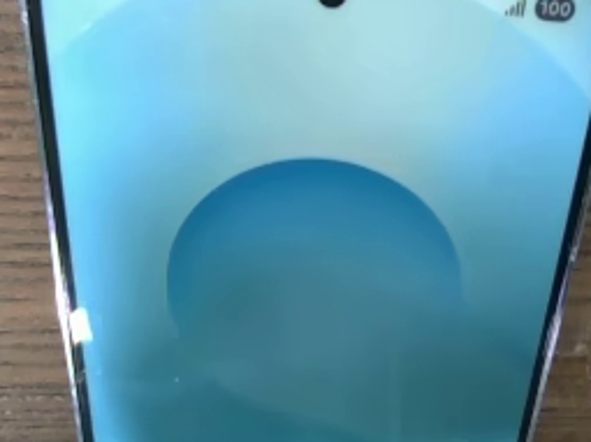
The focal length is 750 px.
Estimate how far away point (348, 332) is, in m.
0.110
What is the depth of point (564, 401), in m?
0.130
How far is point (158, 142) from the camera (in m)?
0.096
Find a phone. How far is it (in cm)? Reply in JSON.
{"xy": [320, 100], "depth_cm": 9.5}
